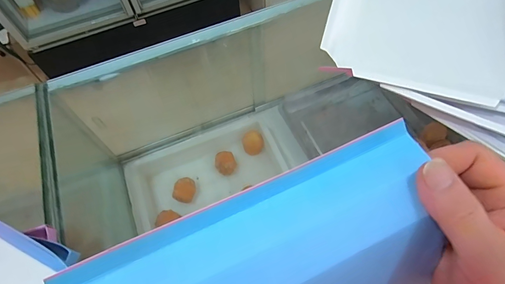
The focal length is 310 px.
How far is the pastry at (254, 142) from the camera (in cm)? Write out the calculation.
Edge pixels: (252, 129), (252, 155)
Actual size ~ 7.1 cm
Apparent size = 155 - 129 = 26 px
Distance = focal length * actual size / apparent size = 310 * 7.1 / 26 = 84.7 cm
